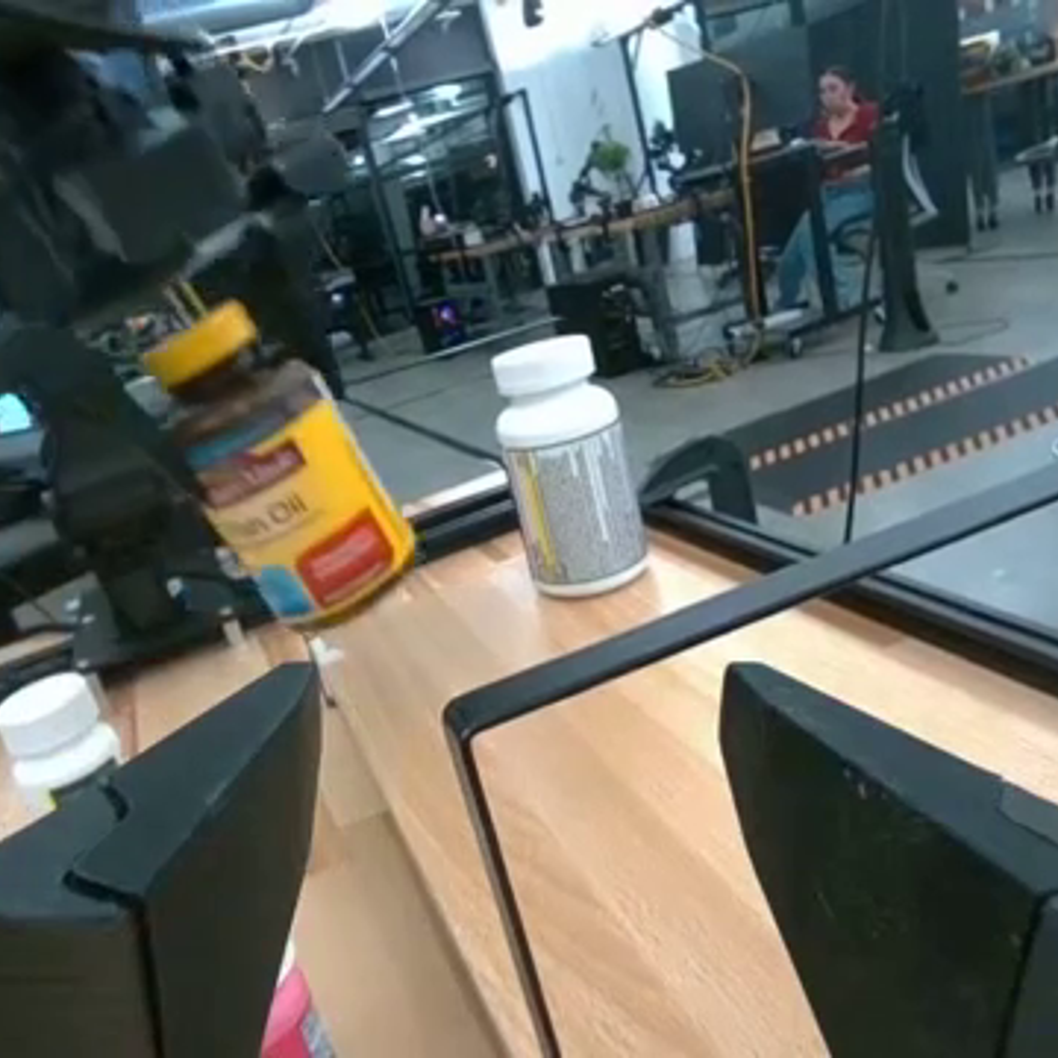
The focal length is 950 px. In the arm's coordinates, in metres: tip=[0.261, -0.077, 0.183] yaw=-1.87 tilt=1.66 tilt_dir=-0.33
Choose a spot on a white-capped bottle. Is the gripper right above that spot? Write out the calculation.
White-capped bottle: pixel (568, 465)
Spot straight below the gripper: below the picture
Error right in the picture ≈ 0.040 m
Error up in the picture ≈ 0.381 m
Picture right, in the arm's axes = (cos(yaw), sin(yaw)) = (cos(-1.87), sin(-1.87)) = (-0.295, -0.956)
Picture up, in the arm's axes = (-sin(yaw), cos(yaw)) = (0.956, -0.295)
Move = error right · picture right + error up · picture up = 0.040 · (-0.295, -0.956) + 0.381 · (0.956, -0.295) = (0.352, -0.151) m
New position = tip + move = (0.261, -0.077) + (0.352, -0.151) = (0.613, -0.228) m
Length of the move = √(0.352² + (-0.151)²) = 0.383 m
Lined up (within 0.02 m)? 0.383 ≥ 0.02, so no
